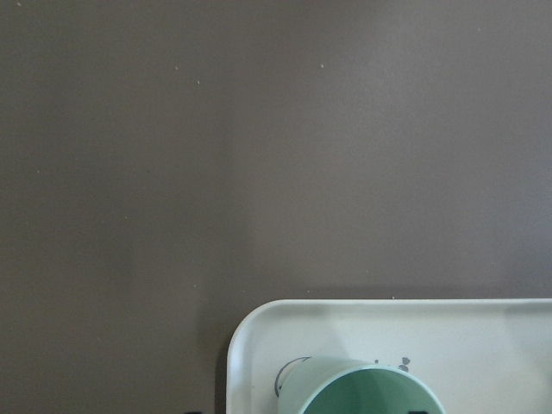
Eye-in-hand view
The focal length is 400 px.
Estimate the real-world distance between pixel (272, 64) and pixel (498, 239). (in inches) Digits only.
7.9
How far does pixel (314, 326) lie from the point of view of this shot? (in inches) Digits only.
10.0
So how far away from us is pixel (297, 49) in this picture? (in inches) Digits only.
11.2
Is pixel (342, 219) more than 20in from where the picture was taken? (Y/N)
N
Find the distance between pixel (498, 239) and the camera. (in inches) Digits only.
11.1
